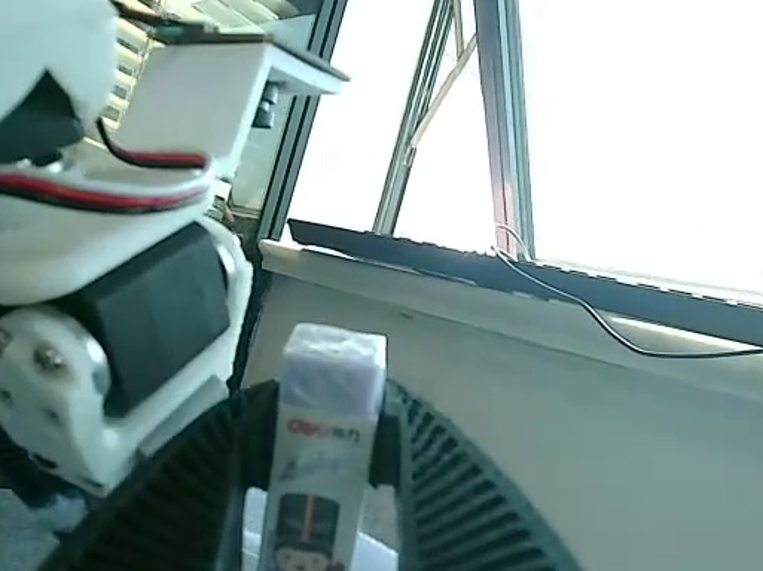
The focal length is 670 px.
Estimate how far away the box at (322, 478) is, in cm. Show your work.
Physical span ≈ 1.7 cm
Edges: (271, 473), (367, 483)
Span in the image = √((367 − 271)² + (483 − 473)²) = 97 px
Distance from the camera = focal length × physical span / span in the image = 670 × 1.7 / 97 = 11.7 cm
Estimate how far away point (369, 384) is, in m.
0.11
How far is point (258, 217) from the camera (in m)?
0.71
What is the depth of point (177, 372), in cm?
12.9
